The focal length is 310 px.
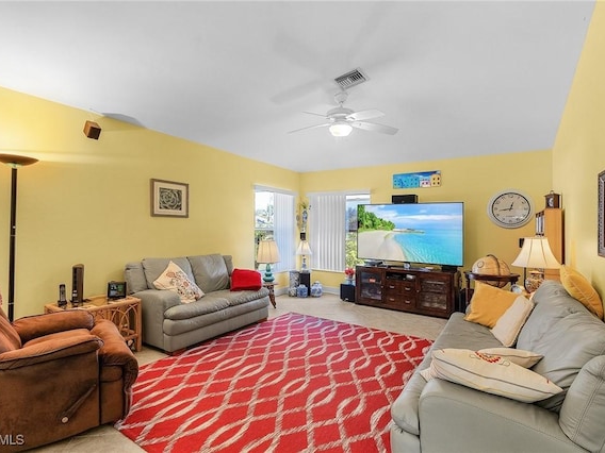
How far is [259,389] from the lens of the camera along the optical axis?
8.24 feet

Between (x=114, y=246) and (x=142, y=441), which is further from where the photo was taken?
(x=114, y=246)

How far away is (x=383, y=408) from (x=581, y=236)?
7.10 feet

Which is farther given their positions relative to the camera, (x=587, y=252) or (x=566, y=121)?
(x=566, y=121)

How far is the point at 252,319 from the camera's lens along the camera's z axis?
4053 mm

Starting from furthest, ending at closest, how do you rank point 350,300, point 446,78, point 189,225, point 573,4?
point 350,300
point 189,225
point 446,78
point 573,4

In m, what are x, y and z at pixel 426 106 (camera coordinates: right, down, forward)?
(1.47, -1.43, 3.75)

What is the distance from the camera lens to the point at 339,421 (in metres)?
2.12

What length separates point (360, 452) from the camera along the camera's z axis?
71.9 inches

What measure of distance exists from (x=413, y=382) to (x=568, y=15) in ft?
9.34

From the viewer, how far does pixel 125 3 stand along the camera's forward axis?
2.06 m

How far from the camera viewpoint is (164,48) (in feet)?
8.22

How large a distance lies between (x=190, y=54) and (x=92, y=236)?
2.19m

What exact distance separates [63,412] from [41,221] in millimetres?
1964

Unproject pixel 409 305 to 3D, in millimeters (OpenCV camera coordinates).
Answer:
(1655, 1234, 4900)

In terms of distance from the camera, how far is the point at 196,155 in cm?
446

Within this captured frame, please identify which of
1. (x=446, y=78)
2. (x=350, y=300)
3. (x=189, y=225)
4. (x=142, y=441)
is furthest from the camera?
(x=350, y=300)

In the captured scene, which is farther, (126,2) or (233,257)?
(233,257)

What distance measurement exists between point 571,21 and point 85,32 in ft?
12.0

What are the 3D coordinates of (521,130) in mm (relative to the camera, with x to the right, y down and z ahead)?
(2825, -1250, 4128)

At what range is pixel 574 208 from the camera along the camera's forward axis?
2.92 meters

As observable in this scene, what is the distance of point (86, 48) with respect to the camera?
2.40m

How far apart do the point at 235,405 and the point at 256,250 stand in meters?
3.45
